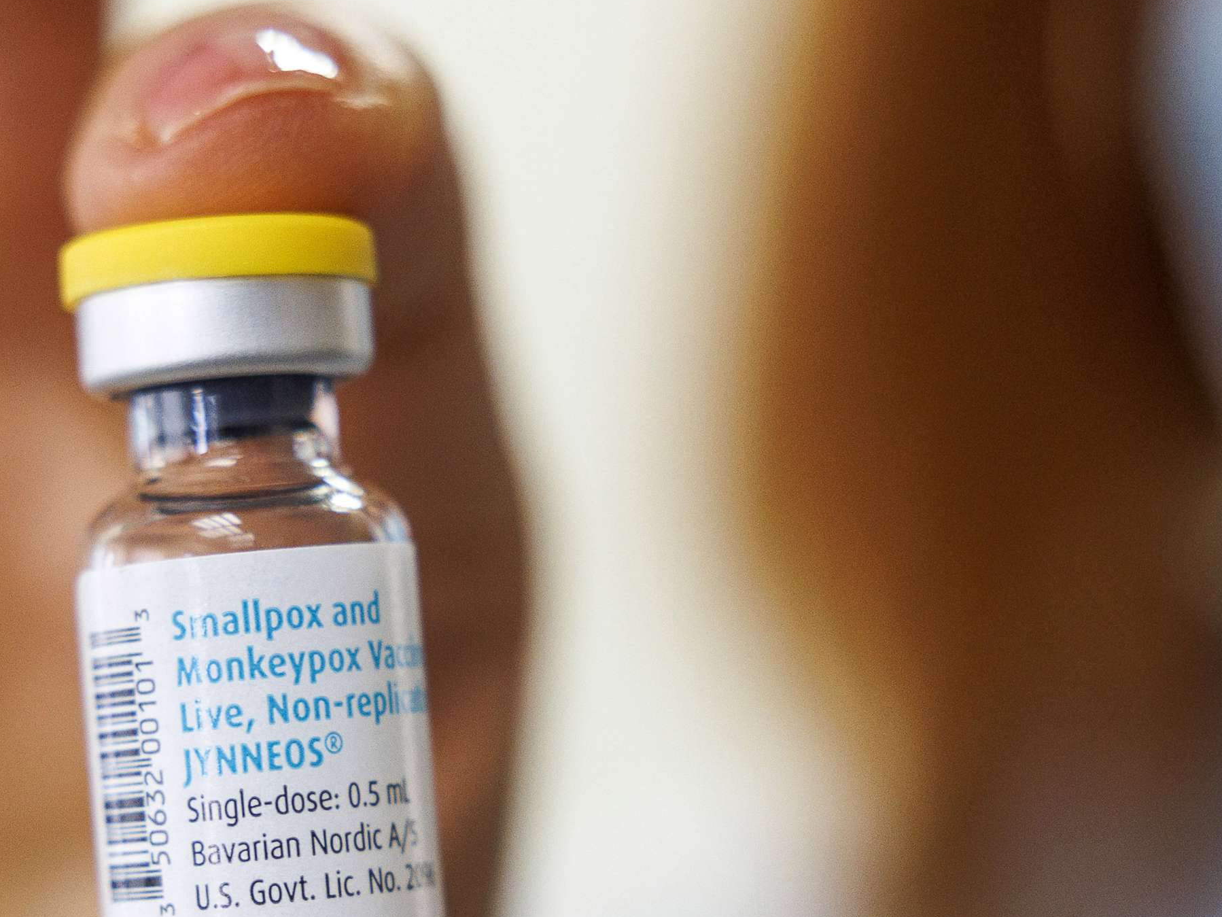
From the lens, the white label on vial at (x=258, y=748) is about 0.085 metres away.
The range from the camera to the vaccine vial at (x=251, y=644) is 0.085 metres.
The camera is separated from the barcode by 0.088 metres.
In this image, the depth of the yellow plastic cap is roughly 0.087 metres.
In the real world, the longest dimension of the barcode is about 0.012 metres.
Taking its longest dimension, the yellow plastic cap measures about 0.014 metres.
